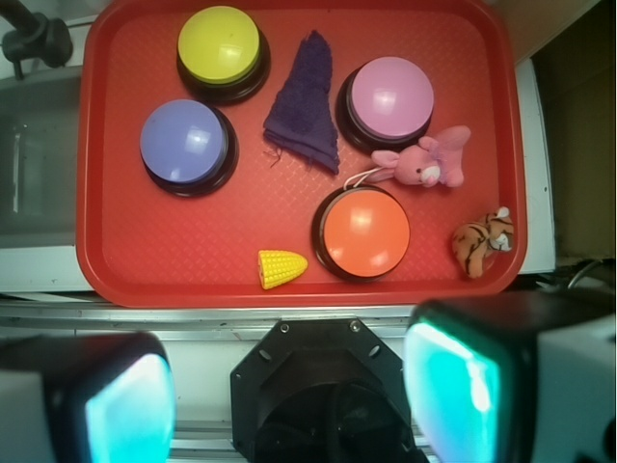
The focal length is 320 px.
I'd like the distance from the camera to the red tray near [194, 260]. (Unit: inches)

Looks like 11.4 in.

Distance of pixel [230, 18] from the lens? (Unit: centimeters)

Around 25.9 cm.

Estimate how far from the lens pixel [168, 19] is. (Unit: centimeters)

Depth: 29.8 cm.

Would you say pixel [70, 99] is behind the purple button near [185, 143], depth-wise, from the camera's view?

yep

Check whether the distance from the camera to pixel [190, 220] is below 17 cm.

nope

